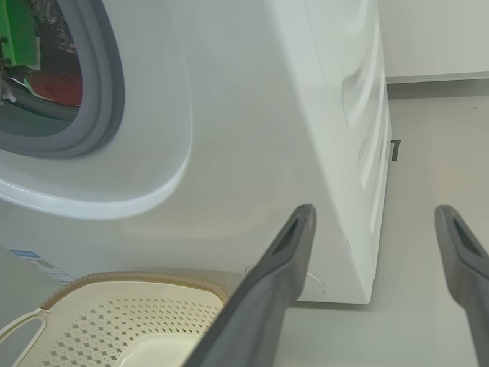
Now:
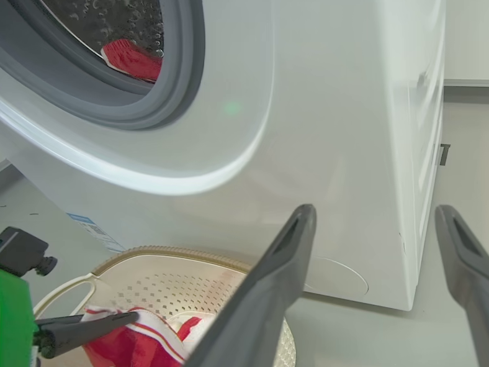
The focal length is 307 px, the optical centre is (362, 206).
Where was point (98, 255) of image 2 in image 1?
[48, 289]
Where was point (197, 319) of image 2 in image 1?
[160, 341]
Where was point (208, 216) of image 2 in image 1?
[154, 236]
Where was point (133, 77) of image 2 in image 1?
[60, 104]
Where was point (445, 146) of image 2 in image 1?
[395, 142]
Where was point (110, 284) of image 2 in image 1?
[62, 317]
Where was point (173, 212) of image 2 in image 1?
[119, 236]
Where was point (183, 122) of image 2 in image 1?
[114, 146]
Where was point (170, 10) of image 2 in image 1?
[81, 39]
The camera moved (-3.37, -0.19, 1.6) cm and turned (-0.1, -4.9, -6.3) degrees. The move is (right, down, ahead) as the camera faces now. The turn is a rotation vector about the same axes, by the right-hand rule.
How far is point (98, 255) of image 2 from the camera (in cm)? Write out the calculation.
Match in image 1: (48, 289)
Lens distortion: too large to triangulate
Depth by eye ~ 61.3 cm
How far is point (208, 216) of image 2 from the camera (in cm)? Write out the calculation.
Match in image 1: (154, 236)
Lens distortion: small
Without the rotation = (154, 236) rotated by (0.1, 4.9, 6.3) degrees = (188, 214)
Disparity in x = 188 - 208 = -20 px
Pixels from centre = 188 - 362 = -174 px
Depth = (focal length * move right - pixels from centre * move ahead) / disparity = (307 * (-3.37) - (-174) * 1.6) / (-20) = (-1034.59 - (-278.4)) / (-20) = -756.19 / (-20) = 37.8 cm
